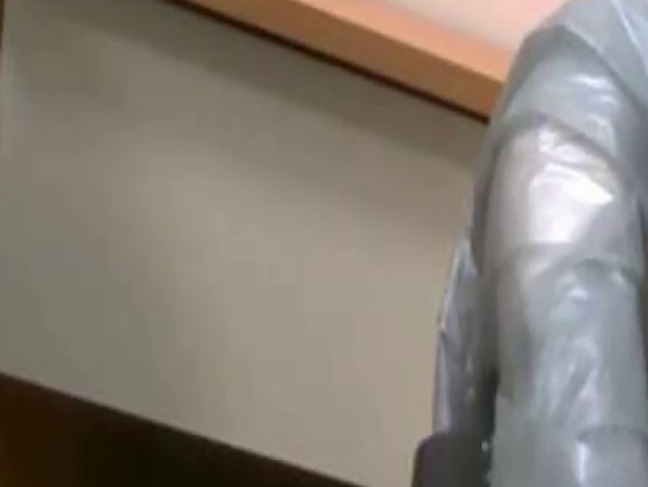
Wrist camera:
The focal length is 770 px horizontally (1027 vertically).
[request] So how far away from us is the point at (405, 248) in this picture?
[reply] The point at (405, 248) sits about 37.5 cm away.
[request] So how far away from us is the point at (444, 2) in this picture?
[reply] The point at (444, 2) sits about 66.2 cm away.
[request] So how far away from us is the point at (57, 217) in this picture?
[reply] The point at (57, 217) sits about 39.0 cm away.
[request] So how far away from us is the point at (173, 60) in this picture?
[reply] The point at (173, 60) sits about 37.0 cm away.
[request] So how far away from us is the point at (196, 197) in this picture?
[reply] The point at (196, 197) sits about 38.1 cm away.
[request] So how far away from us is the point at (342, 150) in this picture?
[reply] The point at (342, 150) sits about 37.0 cm away.
